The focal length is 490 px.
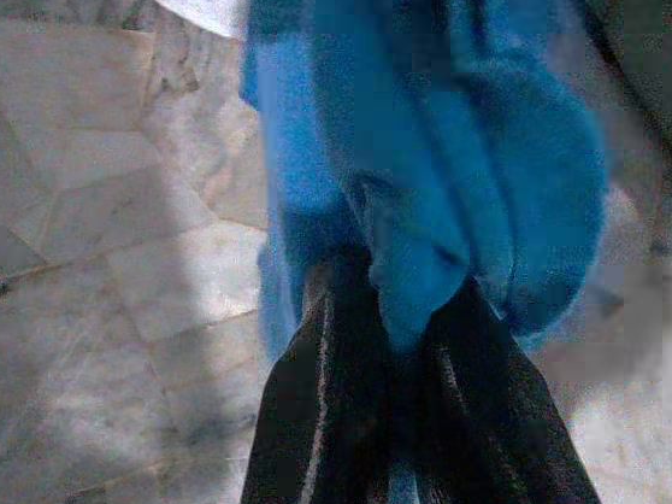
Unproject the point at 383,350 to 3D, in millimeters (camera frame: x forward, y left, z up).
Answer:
(65, -6, -13)

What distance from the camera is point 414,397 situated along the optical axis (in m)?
0.070

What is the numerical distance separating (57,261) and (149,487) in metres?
0.342

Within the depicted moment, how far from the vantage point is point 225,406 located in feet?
2.203

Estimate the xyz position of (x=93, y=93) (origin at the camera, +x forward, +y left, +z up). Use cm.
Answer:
(79.9, 39.7, 25.9)

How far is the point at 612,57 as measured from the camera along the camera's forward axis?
915mm

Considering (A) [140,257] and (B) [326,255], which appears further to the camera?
(A) [140,257]

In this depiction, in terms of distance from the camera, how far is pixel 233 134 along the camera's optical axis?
79.8cm

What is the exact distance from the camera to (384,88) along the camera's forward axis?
68mm

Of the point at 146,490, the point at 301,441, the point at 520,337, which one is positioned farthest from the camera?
the point at 146,490

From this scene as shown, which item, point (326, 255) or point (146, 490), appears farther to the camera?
point (146, 490)

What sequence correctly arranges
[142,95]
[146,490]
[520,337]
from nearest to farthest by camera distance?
[520,337] < [146,490] < [142,95]

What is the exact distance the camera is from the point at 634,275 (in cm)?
82.1

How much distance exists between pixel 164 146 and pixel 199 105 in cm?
9.3

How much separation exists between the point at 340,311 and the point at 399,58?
3.6cm

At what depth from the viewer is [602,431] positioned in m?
0.716

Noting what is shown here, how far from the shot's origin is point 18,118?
2.544 ft

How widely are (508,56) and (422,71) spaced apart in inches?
0.45

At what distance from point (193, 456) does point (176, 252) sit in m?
0.286

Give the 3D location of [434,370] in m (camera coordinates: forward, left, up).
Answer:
(0.064, -0.013, -0.016)

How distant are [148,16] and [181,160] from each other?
0.295m

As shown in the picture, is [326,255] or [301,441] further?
[326,255]

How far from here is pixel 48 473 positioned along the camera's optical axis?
2.061ft
